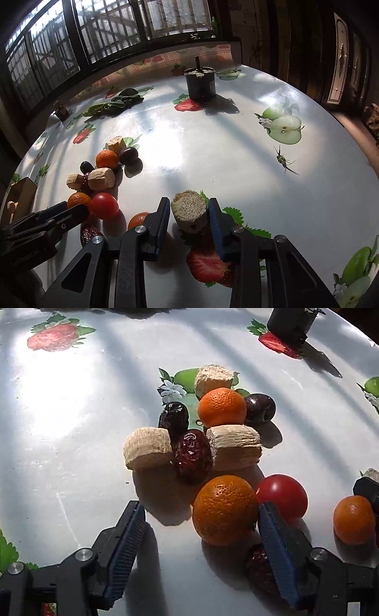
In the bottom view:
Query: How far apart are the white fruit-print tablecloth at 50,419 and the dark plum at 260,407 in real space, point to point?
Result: 14.8 cm
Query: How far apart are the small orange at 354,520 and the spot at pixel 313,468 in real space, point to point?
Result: 5.8 cm
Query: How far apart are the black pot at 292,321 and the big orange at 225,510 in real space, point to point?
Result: 27.8 cm
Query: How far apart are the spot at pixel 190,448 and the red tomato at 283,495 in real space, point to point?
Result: 5.7 cm
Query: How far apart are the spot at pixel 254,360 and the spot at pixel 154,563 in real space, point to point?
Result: 21.5 cm
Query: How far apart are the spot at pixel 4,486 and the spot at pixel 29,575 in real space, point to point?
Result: 7.6 cm
